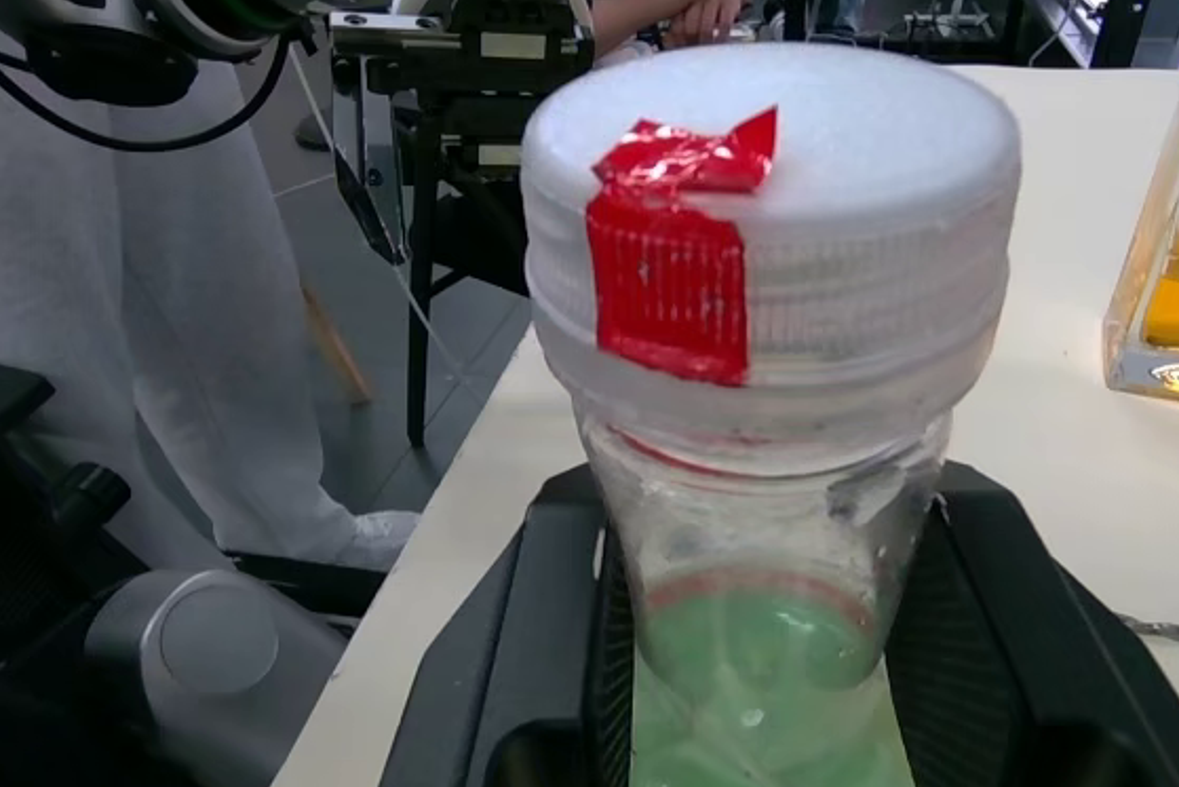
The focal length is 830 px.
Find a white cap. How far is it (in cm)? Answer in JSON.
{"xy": [893, 243], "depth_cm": 5.4}
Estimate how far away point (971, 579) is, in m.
0.066
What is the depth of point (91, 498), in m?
0.560
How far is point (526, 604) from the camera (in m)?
0.065
